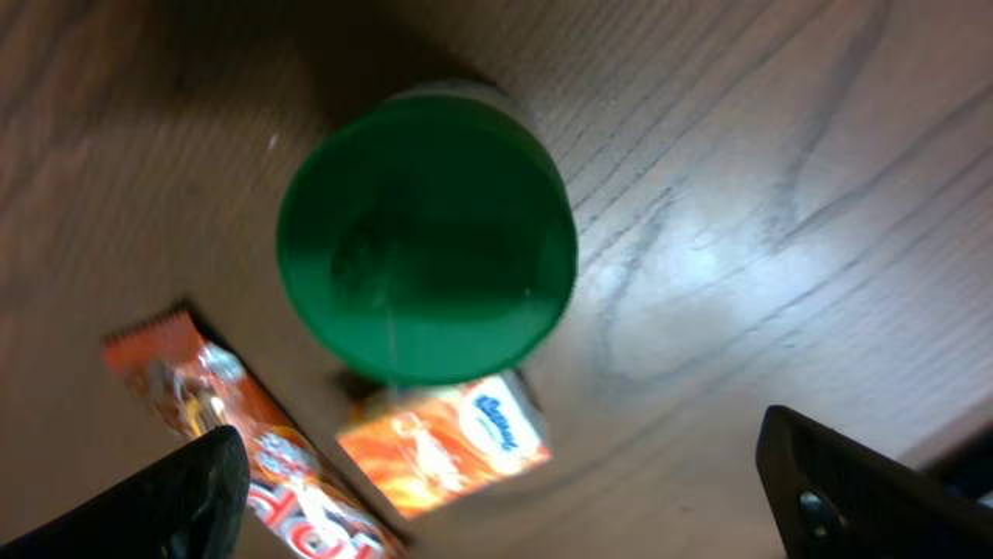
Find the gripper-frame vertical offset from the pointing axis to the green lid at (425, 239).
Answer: up 3.3 centimetres
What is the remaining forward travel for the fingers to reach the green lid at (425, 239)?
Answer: ~3.0 centimetres
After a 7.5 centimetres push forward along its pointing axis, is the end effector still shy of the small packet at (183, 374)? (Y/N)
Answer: Y
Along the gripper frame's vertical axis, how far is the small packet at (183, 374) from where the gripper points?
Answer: down 5.3 centimetres
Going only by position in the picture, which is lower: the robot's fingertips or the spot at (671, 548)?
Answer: the spot at (671, 548)
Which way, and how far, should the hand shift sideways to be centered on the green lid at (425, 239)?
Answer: left 1.4 centimetres
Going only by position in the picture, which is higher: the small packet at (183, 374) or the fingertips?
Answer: the small packet at (183, 374)
